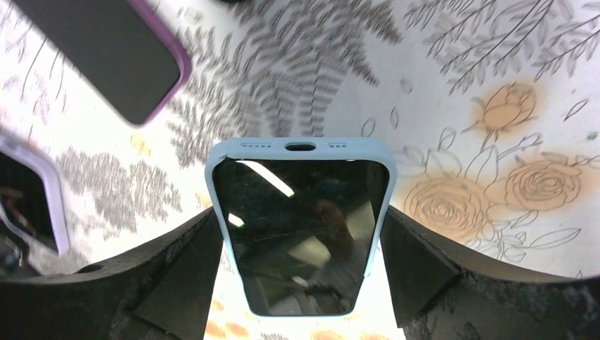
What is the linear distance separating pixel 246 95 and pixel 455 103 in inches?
3.86

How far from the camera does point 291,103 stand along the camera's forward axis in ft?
0.496

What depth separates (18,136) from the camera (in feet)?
0.846

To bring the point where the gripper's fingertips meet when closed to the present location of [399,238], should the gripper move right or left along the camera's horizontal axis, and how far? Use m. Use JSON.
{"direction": "right", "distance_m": 0.037}

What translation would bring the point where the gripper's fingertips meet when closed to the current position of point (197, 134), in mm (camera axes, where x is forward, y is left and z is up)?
(35, 63, 42)

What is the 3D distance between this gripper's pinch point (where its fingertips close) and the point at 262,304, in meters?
0.058

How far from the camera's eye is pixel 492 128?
125 mm

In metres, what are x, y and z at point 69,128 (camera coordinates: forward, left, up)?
(0.227, 0.175, 0.034)

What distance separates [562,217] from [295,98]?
13.2cm

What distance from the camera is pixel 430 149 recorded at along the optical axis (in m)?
0.139

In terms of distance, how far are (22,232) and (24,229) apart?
12 millimetres

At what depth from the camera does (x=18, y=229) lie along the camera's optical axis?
34.9 centimetres

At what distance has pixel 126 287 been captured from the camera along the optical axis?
0.219 feet

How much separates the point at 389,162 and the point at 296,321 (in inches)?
8.11

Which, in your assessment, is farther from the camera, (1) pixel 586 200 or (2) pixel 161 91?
(2) pixel 161 91

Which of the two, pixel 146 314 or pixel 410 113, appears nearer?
pixel 146 314

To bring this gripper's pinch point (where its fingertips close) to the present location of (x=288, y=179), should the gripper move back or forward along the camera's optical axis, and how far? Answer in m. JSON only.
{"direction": "back", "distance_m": 0.036}

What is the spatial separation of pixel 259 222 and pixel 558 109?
0.405ft

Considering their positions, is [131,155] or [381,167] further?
[131,155]

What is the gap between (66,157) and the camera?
250 millimetres

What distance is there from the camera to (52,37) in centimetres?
17.3

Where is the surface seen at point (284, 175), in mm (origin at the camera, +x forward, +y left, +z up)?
(112, 7, -1)

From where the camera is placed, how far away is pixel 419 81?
125mm

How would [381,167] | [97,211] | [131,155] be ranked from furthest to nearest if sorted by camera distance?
[97,211] > [131,155] > [381,167]

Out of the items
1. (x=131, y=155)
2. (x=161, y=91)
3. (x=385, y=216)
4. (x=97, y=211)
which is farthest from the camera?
(x=97, y=211)

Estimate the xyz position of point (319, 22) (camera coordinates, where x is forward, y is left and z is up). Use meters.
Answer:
(0.127, -0.007, 0.063)

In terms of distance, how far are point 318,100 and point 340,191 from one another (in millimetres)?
51
